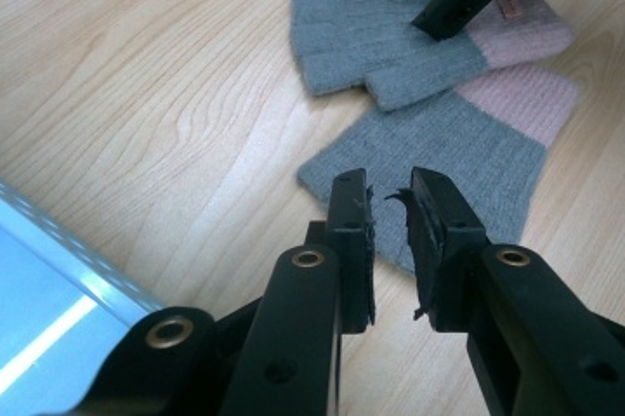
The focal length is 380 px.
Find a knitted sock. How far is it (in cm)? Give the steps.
Location: (358, 44)
Edges: (297, 55), (547, 55)
Span in the image = 547 - 297 = 250 px
Physical span ≈ 15.9 cm
Depth = focal length × physical span / span in the image = 380 × 15.9 / 250 = 24.2 cm
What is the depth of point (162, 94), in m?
0.205
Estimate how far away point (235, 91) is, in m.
0.211
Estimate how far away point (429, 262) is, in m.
0.088
